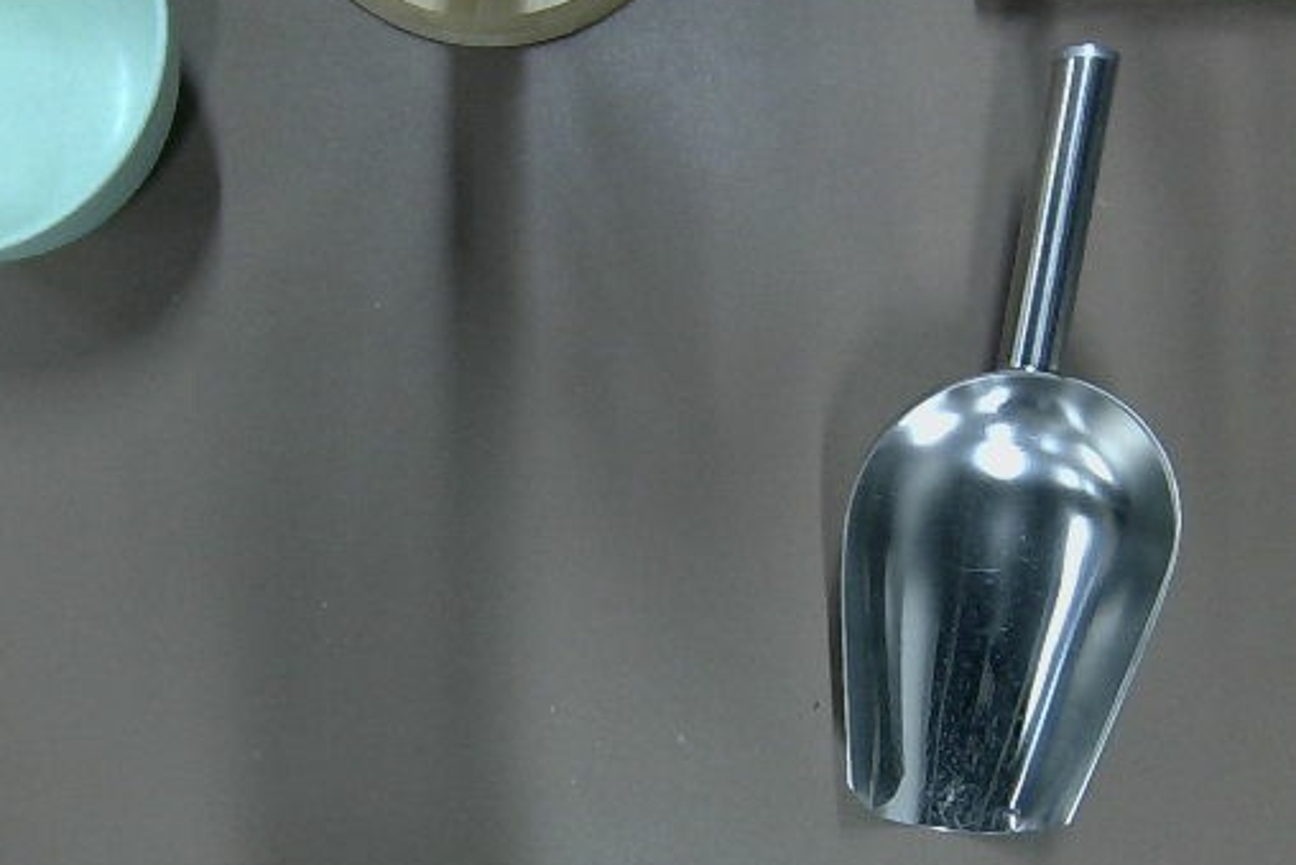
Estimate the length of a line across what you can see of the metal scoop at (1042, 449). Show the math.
Actual size: about 7.7 cm
Edges: (920, 405), (1176, 498)
Size in pixels = sqrt((1176 - 920)^2 + (498 - 405)^2) = 272 px
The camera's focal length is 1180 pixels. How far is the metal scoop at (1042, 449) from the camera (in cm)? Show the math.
Depth = focal length * actual size / size in pixels = 1180 * 7.7 / 272 = 33.4 cm
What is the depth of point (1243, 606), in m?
0.38
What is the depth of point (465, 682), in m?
0.39
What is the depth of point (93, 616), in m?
0.39
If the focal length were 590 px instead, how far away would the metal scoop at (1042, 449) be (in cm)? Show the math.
Depth = focal length * actual size / size in pixels = 590 * 7.7 / 272 = 16.7 cm
